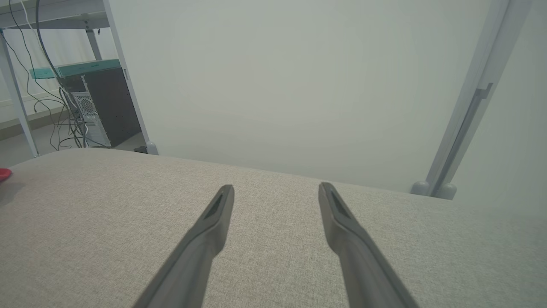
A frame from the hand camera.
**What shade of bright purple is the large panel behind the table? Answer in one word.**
White

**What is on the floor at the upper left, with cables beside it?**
It looks like a desktop computer tower.

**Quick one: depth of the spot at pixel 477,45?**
417mm.

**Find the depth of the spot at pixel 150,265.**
218mm.

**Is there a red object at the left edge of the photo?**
Yes, part of a red object is visible at the left edge.

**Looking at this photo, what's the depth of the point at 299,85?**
550mm.

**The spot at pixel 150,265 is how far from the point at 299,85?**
503mm.

